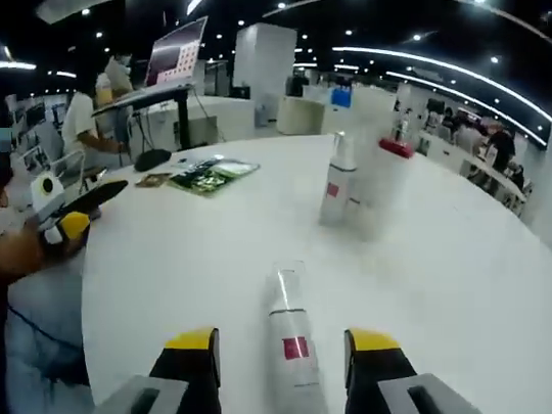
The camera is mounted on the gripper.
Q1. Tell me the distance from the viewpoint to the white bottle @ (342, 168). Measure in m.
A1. 0.277 meters.

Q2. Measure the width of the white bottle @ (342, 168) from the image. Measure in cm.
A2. 3.6 centimeters.

